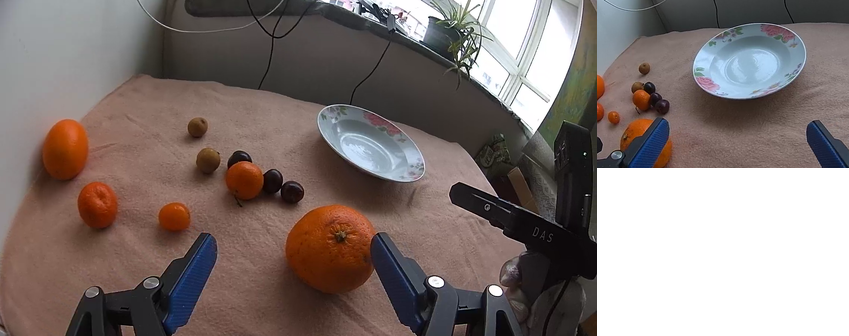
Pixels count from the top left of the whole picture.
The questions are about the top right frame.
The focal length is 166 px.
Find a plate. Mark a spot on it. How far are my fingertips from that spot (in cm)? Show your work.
Where the fingertips would meet: at (738, 118), depth ≈ 12.9 cm
Plate: at (800, 54), depth ≈ 23.0 cm
Ahead = object depth − fingertip depth = 23.0 − 12.9 = 10.1 cm
Right of the fingertips ≈ 9.2 cm
Down from the fingertips ≈ -6.4 cm
Total distance = √(ahead² + right² + down²) = √(10.1² + 9.2² + (-6.4)²) = 15.1 cm
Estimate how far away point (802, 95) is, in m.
0.21
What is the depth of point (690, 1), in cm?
51.5
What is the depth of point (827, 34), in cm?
29.4
